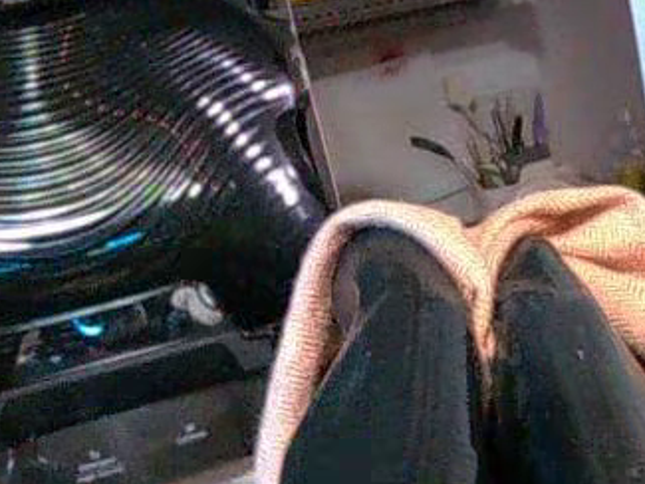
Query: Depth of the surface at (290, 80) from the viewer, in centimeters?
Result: 77.2cm
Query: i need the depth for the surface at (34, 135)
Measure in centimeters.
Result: 73.7cm
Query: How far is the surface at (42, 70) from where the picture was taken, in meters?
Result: 0.743m
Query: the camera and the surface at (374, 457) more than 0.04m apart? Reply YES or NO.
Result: YES
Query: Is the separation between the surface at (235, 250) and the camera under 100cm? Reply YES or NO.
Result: YES
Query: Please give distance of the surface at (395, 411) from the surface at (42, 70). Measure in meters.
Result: 0.745m
